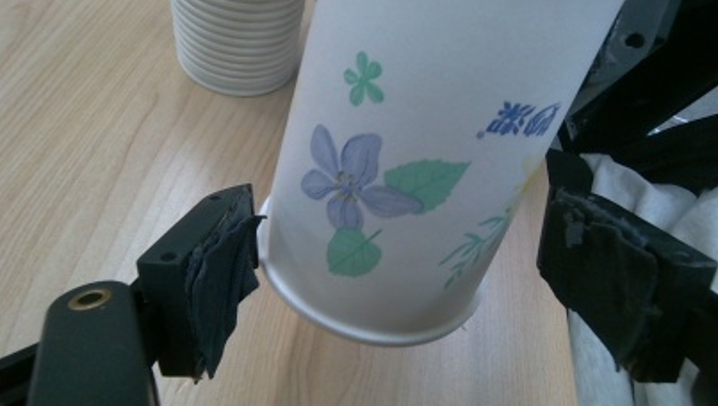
Measured from the camera, point (22, 237) is 6.5 inches away.
Measured from the camera, point (522, 378) is 7.5 inches away.
Measured from the camera, point (145, 170) is 7.7 inches away.
Measured from the camera, point (223, 81) is 8.9 inches away.
Measured from the camera, point (202, 178) is 7.9 inches away.
Measured from the camera, point (284, 40) is 8.7 inches away.
Point (522, 378) and point (284, 40) sit about 8.7 inches from each other.
In camera coordinates, point (517, 374) has a depth of 7.5 inches.
